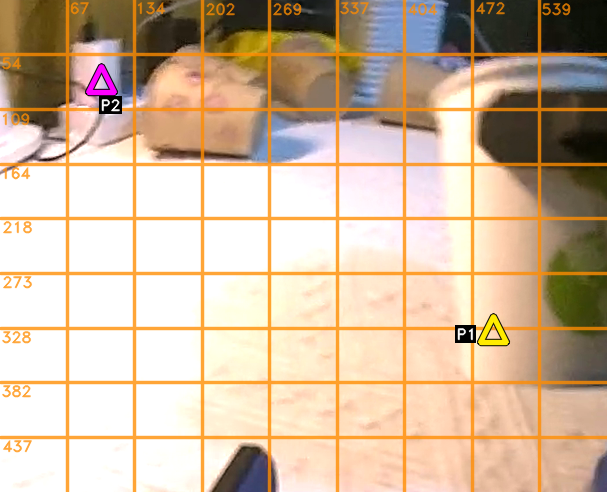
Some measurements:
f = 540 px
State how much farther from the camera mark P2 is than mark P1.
Roughly 12.6in farther from the camera.
